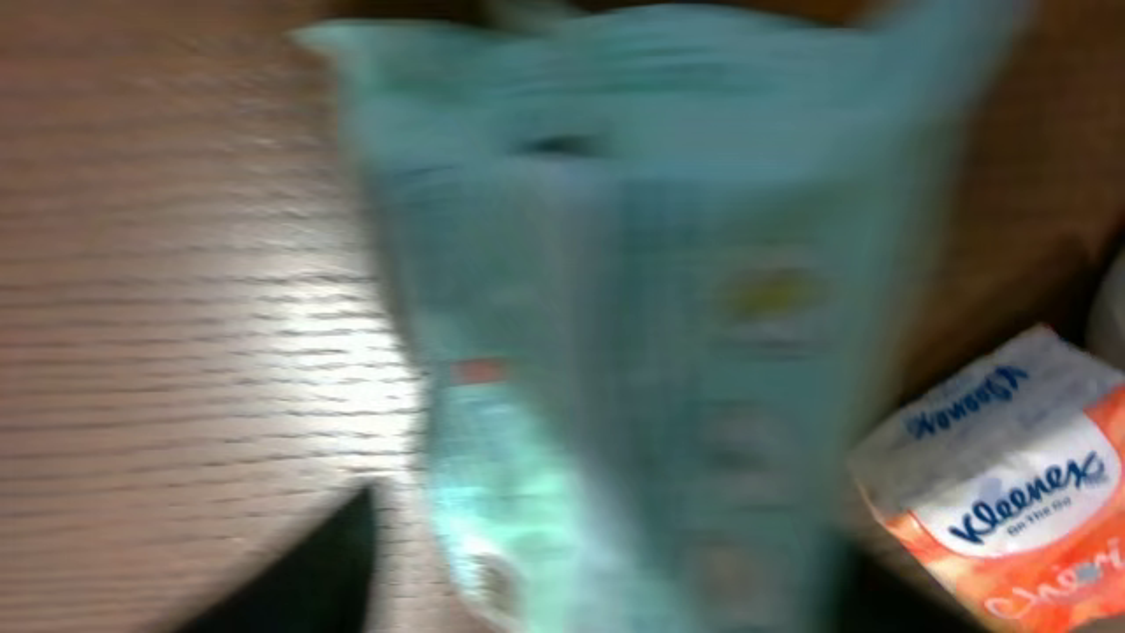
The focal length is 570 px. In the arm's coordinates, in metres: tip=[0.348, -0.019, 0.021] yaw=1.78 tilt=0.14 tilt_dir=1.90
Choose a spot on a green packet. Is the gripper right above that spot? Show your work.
Green packet: pixel (654, 173)
Going straight down, the gripper lands at: (536, 412)
Error right in the image ≈ 0.018 m
Error up in the image ≈ 0.053 m
Image right, in the arm's axes = (cos(yaw), sin(yaw)) = (cos(1.78), sin(1.78)) = (-0.208, 0.978)
Image up, in the arm's axes = (-sin(yaw), cos(yaw)) = (-0.978, -0.208)
Move = error right × image right + error up × image up = 0.018 × (-0.208, 0.978) + 0.053 × (-0.978, -0.208) = (-0.056, 0.007) m
Goal = tip + move = (0.348, -0.019) + (-0.056, 0.007) = (0.292, -0.012) m
Distance to move = √((-0.056)² + 0.007²) = 0.056 m
Lined up (within 0.02 m)? 0.056 ≥ 0.02, so no
